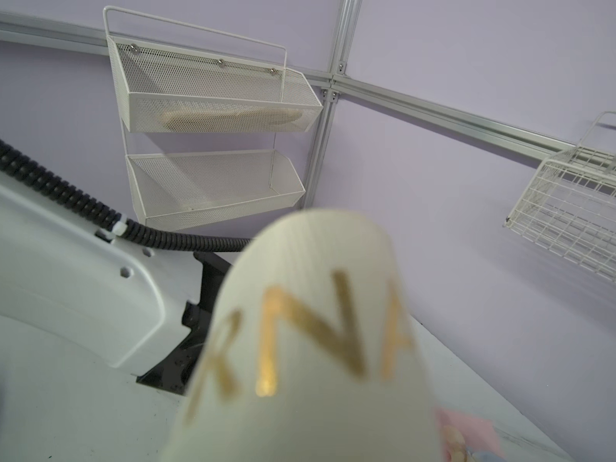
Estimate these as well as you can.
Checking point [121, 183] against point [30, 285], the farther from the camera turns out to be point [121, 183].
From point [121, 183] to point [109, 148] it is 6.9 cm.
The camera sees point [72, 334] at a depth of 12.4 cm.
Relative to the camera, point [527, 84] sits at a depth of 40.8 cm.
